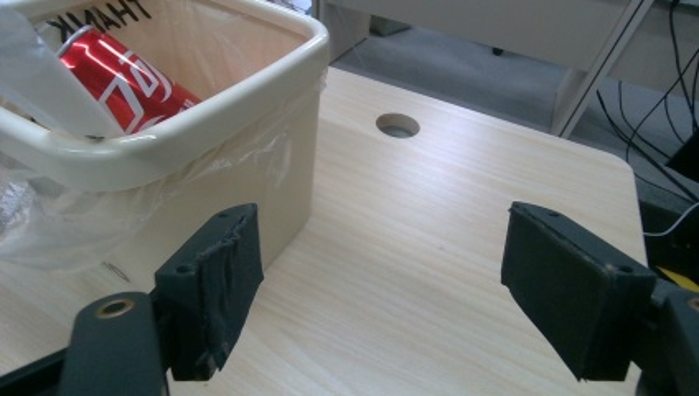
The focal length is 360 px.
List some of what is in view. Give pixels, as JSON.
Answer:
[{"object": "clear plastic bag", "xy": [75, 226]}]

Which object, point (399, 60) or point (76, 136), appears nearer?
point (76, 136)

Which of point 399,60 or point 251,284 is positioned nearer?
point 251,284

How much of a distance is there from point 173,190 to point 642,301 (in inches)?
5.84

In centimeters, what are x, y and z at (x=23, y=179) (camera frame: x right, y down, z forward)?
(-13.6, -0.8, 14.9)

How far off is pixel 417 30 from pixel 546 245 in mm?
2492

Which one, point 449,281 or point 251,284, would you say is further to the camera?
point 449,281

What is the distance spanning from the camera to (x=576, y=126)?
1.634 metres

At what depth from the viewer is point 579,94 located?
4.599 feet

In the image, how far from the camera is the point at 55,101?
0.345ft

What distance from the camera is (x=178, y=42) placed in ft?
0.876

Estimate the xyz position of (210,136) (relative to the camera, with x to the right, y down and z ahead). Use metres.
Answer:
(-0.056, -0.025, 0.144)

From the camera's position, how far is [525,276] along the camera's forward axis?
89 millimetres

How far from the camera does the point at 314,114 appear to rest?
8.72 inches

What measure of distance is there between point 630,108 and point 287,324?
218.4cm

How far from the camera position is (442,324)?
0.794 feet

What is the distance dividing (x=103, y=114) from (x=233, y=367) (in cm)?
16.0

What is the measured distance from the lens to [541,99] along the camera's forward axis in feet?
5.903
